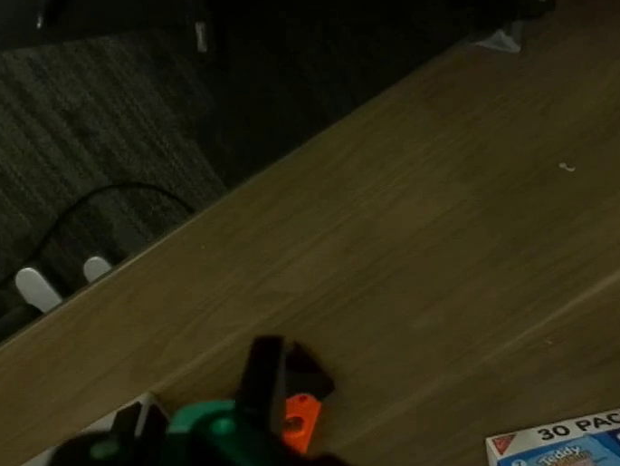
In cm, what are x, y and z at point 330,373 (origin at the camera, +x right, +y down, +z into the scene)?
(2.2, 14.7, 68.6)

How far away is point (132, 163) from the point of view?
1293 mm

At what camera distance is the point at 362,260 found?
65.4cm

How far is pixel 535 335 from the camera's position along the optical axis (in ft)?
2.25

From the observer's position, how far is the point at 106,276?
25.51 inches

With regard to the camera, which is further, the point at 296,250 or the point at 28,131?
the point at 28,131

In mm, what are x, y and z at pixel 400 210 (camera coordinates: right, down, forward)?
(88, -21, 642)

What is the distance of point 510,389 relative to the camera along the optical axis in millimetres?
701

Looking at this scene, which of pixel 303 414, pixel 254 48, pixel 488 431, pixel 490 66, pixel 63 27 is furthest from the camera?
pixel 254 48

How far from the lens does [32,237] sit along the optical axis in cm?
132.3

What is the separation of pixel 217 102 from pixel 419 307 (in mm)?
736

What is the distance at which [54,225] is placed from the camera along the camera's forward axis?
1.32 m

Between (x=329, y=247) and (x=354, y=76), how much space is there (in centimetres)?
69.5

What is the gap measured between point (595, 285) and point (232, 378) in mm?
387

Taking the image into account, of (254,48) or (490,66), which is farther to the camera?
(254,48)

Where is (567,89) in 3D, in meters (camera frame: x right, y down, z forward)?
(0.240, -0.133, 0.616)

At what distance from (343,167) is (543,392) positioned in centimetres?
33.2

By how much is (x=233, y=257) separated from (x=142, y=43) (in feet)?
2.36

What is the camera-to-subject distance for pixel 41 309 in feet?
4.39

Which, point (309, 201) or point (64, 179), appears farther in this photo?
point (64, 179)

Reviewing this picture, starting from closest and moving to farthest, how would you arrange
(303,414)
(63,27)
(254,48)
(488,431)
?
(63,27), (303,414), (488,431), (254,48)

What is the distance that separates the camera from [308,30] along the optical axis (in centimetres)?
123.7

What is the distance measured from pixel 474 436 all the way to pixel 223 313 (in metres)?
0.31
